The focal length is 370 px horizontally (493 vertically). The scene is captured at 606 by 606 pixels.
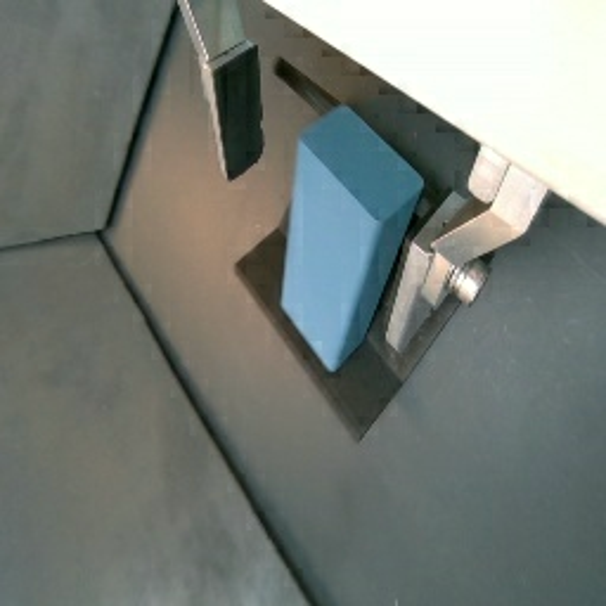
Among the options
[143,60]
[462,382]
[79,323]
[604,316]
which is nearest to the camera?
[604,316]

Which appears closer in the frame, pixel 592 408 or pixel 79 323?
pixel 592 408

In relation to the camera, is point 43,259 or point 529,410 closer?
point 529,410

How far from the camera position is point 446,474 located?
22.7cm

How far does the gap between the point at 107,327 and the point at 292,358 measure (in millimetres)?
195

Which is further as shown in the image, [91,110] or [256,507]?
[91,110]

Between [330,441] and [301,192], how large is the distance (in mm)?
150

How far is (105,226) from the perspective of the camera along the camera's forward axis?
1.264 ft

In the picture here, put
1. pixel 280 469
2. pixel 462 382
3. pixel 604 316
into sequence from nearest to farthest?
pixel 604 316, pixel 462 382, pixel 280 469

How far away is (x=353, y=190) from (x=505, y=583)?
7.77 inches

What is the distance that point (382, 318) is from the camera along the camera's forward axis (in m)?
0.23

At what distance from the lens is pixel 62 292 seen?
1.209 ft

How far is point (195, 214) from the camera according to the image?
0.32 metres

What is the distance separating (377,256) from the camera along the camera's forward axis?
0.531ft

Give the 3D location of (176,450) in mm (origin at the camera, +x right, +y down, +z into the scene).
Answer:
(-103, 95, 316)

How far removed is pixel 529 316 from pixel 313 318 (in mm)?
117

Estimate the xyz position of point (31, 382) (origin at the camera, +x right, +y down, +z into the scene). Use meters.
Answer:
(-0.242, 0.055, 0.336)

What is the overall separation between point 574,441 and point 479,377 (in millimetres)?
50

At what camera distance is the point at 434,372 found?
0.23 metres

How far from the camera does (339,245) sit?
0.17 m

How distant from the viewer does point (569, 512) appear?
0.640ft

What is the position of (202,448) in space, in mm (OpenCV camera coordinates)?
(-81, 94, 317)

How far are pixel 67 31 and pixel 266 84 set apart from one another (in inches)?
7.09
